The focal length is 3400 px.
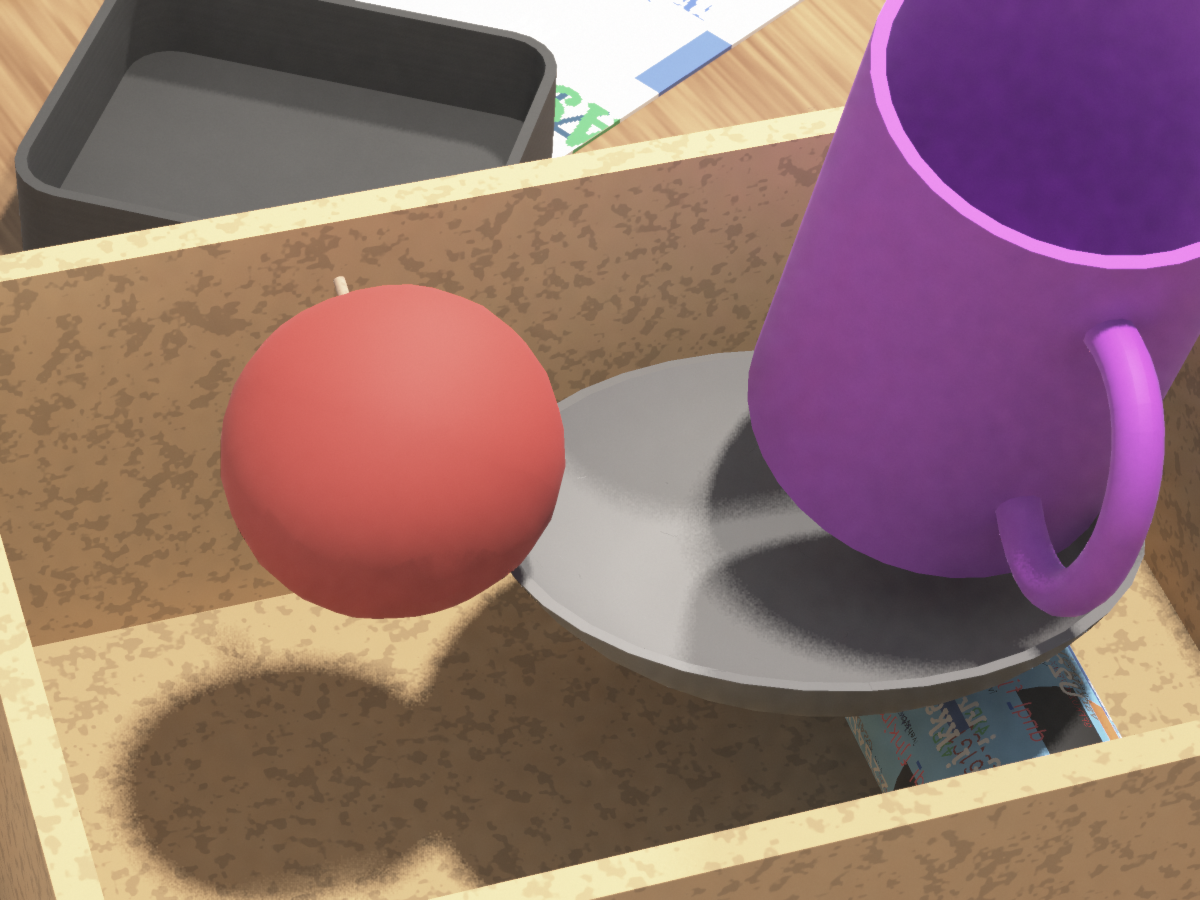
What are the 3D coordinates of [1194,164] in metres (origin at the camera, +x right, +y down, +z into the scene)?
(0.122, -0.059, 0.700)

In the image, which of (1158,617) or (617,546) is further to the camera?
(1158,617)

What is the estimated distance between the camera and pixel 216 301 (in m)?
0.75

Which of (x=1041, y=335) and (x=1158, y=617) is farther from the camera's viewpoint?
(x=1158, y=617)

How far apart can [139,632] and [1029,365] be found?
254mm

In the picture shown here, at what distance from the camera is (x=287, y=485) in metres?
0.67

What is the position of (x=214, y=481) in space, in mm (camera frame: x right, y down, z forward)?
(-90, 7, 789)

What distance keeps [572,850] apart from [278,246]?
6.01 inches

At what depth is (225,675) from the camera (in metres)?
0.81

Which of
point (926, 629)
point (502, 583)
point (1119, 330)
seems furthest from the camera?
point (502, 583)

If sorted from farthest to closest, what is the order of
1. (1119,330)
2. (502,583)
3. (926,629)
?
(502,583), (926,629), (1119,330)

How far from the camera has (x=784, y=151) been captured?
0.77 m

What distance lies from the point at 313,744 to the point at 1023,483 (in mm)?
191

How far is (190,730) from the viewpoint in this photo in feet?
2.60

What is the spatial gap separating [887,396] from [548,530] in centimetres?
9.9

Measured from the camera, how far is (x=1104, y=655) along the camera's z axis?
32.43 inches

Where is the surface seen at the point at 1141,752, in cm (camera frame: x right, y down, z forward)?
(10.3, 5.8, 64.9)

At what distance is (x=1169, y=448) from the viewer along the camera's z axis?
82.0 centimetres

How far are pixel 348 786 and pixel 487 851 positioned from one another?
0.04 meters

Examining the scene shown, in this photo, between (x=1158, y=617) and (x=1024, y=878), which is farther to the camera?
(x=1158, y=617)

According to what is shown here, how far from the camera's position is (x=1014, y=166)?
0.74 m

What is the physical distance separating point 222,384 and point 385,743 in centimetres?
9.4

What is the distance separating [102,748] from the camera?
2.584 feet
